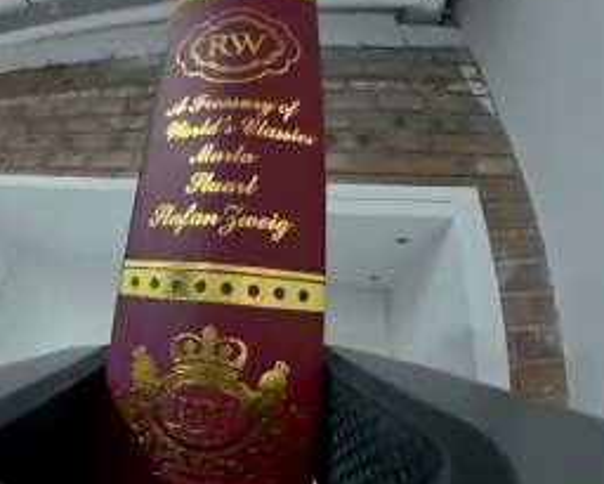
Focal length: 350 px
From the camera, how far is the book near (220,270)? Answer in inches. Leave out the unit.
3.0
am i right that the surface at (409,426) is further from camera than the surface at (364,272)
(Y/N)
N
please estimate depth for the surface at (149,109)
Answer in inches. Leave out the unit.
30.7
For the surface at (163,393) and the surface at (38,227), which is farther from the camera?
surface at (38,227)
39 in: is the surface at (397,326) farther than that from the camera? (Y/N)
N
